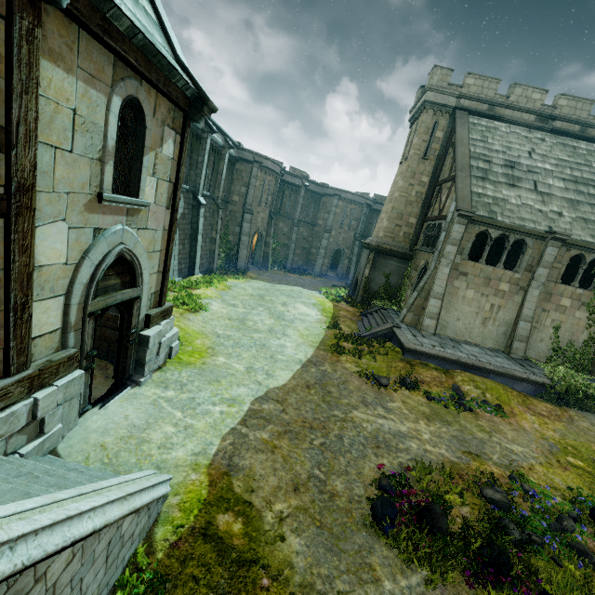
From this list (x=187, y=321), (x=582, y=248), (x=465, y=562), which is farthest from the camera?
(x=582, y=248)

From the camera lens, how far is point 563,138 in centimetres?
1942

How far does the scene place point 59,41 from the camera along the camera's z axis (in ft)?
13.6

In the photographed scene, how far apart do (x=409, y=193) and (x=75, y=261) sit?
819 inches

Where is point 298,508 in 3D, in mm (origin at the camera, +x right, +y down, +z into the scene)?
(27, 4103, 5797)

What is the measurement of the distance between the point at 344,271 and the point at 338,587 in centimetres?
3440

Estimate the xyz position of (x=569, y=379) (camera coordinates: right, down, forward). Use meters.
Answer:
(12.14, 3.67, 13.28)

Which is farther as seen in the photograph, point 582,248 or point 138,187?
point 582,248

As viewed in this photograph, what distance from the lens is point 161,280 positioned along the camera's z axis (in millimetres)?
8594

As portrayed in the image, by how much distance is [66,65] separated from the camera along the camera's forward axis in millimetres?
4316

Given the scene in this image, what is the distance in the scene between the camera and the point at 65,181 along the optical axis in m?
4.78

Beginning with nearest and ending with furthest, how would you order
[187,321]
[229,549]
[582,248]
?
[229,549] → [187,321] → [582,248]

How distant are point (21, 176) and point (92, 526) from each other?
4.41 m

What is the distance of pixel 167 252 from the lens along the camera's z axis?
8.39 meters

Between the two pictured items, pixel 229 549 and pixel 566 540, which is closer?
pixel 229 549

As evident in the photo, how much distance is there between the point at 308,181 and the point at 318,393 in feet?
93.9

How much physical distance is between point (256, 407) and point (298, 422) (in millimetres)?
1279

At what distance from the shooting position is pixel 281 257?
112 ft

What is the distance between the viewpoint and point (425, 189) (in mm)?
20938

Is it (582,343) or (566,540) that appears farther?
(582,343)

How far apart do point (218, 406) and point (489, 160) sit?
20.1 meters

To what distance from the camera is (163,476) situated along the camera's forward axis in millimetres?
5504

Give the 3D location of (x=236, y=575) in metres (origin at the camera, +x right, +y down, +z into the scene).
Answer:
(-0.92, 4.19, 4.48)
